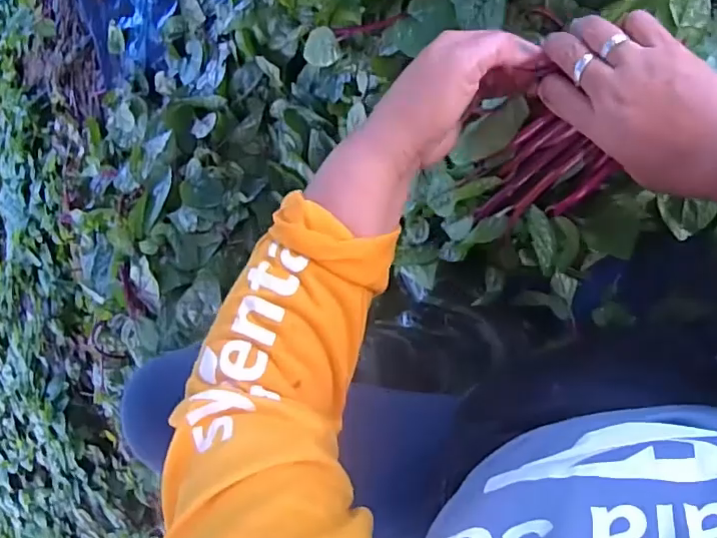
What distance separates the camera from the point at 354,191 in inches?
14.84

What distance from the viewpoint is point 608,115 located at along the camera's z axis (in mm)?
340

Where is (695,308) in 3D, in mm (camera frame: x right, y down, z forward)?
(379, 58, 628)

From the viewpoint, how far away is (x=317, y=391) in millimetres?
392

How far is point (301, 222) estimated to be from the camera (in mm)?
381

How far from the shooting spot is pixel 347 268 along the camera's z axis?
1.263 ft

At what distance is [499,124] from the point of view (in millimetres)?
435

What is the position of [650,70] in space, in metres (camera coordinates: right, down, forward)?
(0.172, -0.115, 0.321)

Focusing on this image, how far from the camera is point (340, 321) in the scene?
1.290ft

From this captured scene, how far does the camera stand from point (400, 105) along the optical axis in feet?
1.218

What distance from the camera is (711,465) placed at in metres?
0.247

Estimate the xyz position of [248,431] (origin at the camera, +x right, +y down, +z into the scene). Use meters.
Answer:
(-0.066, 0.096, 0.348)
